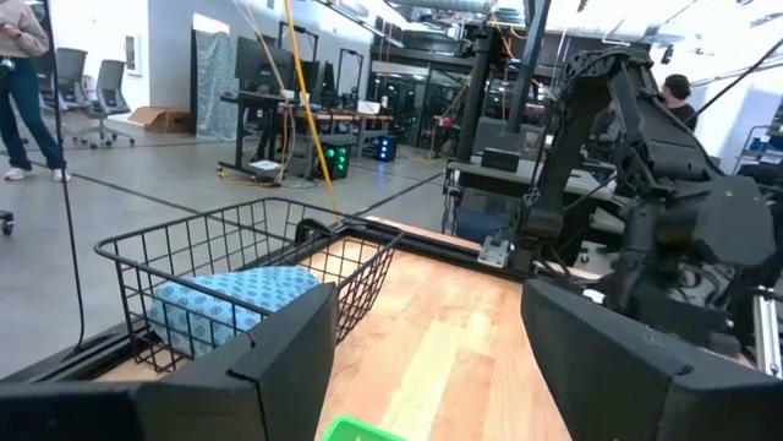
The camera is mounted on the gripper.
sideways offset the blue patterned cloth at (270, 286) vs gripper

Left: 15.0 cm.

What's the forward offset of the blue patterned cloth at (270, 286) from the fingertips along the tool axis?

About 29.6 cm.

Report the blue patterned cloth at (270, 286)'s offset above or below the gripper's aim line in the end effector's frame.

Down: 16.0 cm.

